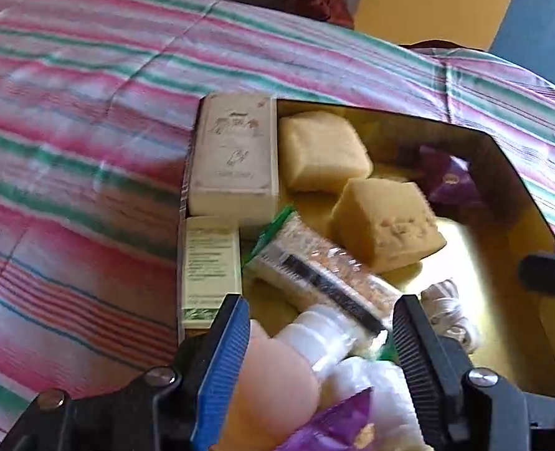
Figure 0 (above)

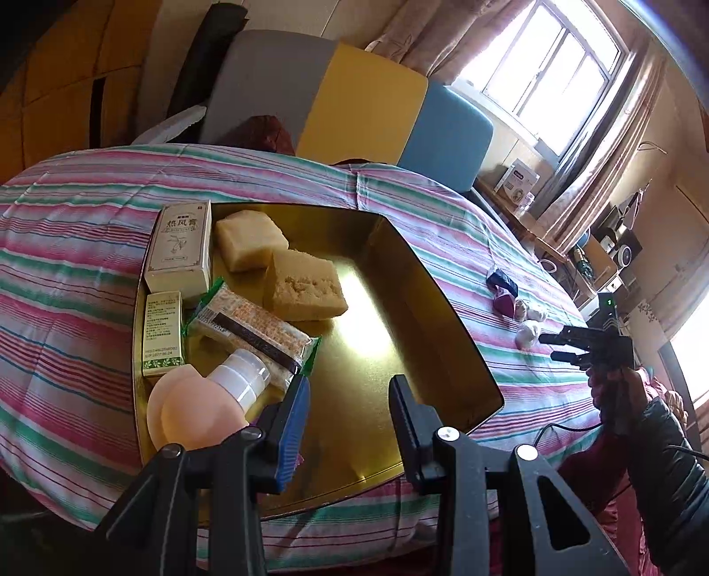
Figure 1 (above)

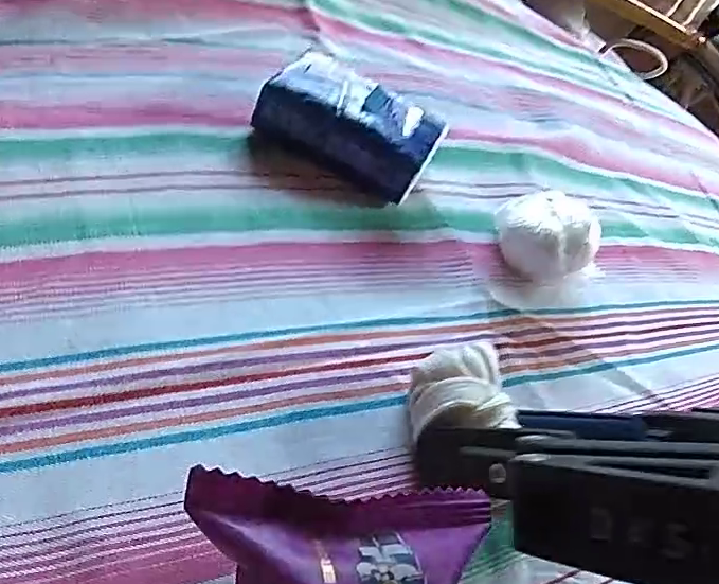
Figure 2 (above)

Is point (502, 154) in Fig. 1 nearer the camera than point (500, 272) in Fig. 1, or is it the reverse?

Point (500, 272) in Fig. 1

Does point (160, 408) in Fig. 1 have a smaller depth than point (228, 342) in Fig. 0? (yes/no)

No

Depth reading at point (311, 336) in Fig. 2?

211 mm

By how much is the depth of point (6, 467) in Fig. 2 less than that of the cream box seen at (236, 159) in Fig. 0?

94 mm

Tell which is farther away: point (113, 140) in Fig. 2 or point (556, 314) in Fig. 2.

Point (556, 314) in Fig. 2

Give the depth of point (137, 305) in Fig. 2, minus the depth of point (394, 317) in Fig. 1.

-119 mm

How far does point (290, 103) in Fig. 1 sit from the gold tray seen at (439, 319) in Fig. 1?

914 mm

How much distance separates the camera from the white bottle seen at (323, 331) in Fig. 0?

194 mm

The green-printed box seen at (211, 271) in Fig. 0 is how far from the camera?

209 mm

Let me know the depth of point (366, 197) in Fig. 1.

488 mm

